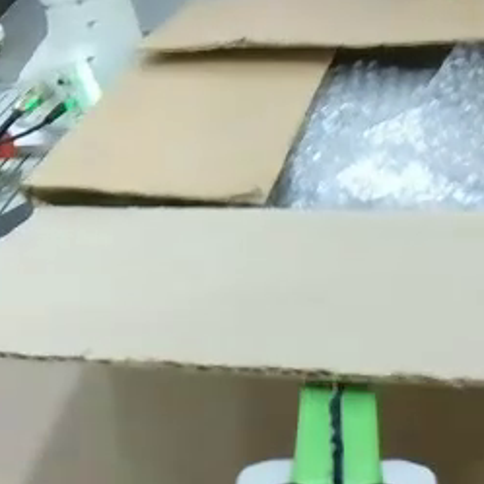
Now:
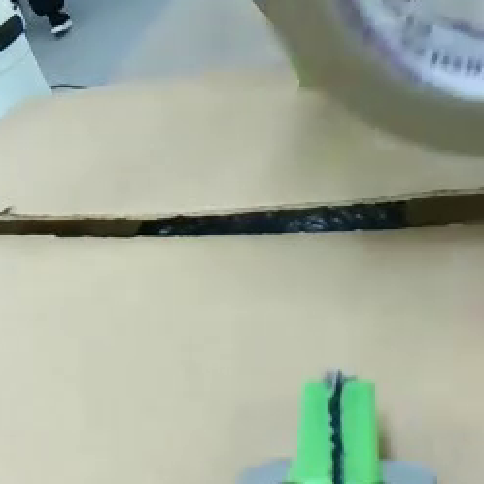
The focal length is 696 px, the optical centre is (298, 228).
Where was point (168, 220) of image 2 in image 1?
[373, 51]
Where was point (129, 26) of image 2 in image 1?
[148, 8]
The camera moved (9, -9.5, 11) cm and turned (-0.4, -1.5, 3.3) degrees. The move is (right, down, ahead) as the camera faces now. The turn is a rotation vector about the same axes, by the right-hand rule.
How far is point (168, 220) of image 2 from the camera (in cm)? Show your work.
Same point in image 1: (373, 51)
Lens distortion: small
Corrected for the turn = (373, 51) rotated by (0.4, 1.5, -3.3) degrees = (381, 41)
Parallax in x = 381 − 168 = 213 px
Pixels from centre = 381 − 298 = 83 px
Depth = (focal length × move right − pixels from centre × move ahead) ÷ parallax = (696 × 9 − 83 × 11) ÷ 213 = (6264 − 913) ÷ 213 = 5351 ÷ 213 = 25.1 cm
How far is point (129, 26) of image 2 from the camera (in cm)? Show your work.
Same point in image 1: (148, 8)
Lens distortion: too large to triangulate
Depth by eye ≈ 312.1 cm
